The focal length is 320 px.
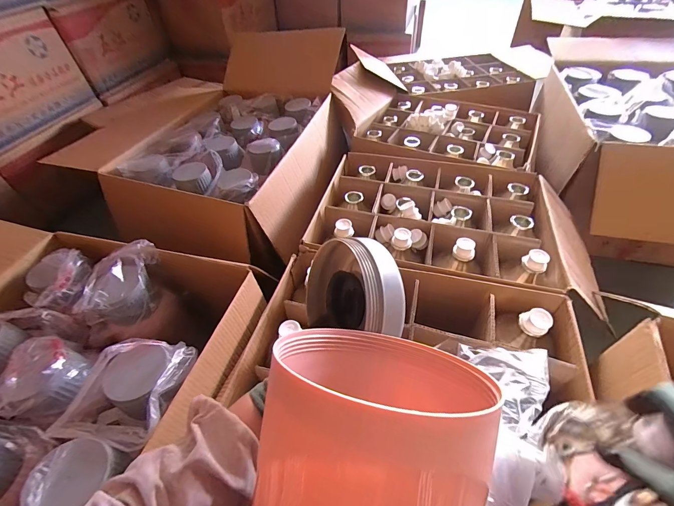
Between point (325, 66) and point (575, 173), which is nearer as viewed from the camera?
point (575, 173)

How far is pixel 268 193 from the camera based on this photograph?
798 millimetres

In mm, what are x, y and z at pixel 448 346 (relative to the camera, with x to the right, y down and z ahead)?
(200, 167, 565)

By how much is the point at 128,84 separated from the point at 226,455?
1.577 m

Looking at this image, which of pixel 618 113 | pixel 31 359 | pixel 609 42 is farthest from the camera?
pixel 609 42

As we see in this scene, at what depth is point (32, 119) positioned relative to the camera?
3.293ft

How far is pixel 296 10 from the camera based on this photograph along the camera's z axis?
1.920m

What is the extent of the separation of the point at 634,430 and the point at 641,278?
101.6 cm

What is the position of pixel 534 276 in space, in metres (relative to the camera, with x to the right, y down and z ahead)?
(0.418, 0.049, 0.671)

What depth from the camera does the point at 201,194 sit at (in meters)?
0.837

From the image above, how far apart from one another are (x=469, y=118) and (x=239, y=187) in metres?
0.852

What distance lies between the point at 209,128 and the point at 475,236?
829 mm

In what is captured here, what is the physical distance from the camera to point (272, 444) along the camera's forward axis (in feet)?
0.683

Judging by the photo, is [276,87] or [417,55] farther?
[417,55]

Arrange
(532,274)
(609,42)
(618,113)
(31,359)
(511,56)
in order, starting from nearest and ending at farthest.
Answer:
(31,359) < (532,274) < (618,113) < (609,42) < (511,56)

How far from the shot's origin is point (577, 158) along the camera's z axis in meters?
0.912

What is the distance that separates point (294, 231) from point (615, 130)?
0.953 m

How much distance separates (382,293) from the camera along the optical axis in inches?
12.76

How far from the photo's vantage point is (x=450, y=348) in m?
0.564

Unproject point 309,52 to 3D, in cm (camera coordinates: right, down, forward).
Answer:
(-9.1, -66.9, 106.0)

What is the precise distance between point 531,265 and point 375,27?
1.703 meters

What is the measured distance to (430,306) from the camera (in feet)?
2.437

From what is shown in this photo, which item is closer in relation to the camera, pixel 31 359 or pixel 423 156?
pixel 31 359
